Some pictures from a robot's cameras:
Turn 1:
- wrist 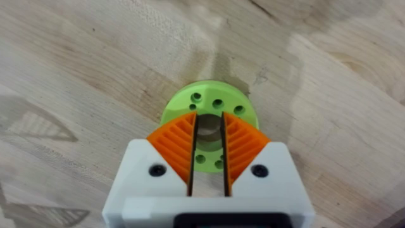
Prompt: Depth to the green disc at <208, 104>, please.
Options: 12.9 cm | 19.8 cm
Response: 19.8 cm

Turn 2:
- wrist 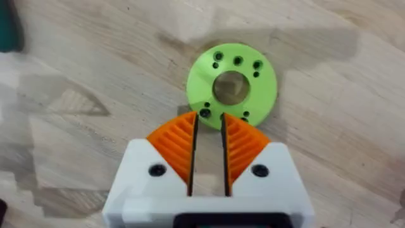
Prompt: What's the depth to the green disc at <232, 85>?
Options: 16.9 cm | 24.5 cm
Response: 24.5 cm

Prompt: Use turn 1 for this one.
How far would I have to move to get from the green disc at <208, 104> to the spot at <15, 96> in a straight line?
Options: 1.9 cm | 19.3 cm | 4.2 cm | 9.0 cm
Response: 19.3 cm

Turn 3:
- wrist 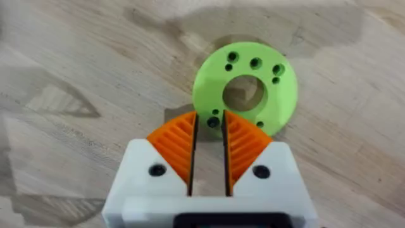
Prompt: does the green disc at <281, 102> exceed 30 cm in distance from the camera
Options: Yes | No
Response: No

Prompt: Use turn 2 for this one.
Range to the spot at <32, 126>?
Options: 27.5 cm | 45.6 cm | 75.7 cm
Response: 27.5 cm

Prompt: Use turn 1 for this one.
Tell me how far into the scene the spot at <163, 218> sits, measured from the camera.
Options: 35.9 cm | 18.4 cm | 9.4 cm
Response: 9.4 cm

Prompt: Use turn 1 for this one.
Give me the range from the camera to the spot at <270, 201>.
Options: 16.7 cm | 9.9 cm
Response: 9.9 cm

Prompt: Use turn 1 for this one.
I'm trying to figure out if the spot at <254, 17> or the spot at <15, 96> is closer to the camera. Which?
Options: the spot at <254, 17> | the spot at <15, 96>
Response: the spot at <254, 17>

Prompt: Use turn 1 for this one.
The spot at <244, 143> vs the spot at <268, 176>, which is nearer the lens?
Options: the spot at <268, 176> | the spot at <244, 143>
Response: the spot at <268, 176>

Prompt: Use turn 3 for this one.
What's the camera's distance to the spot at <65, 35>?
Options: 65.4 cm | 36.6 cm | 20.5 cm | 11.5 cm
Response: 20.5 cm

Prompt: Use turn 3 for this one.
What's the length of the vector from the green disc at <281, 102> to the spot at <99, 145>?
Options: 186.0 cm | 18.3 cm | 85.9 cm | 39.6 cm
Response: 18.3 cm

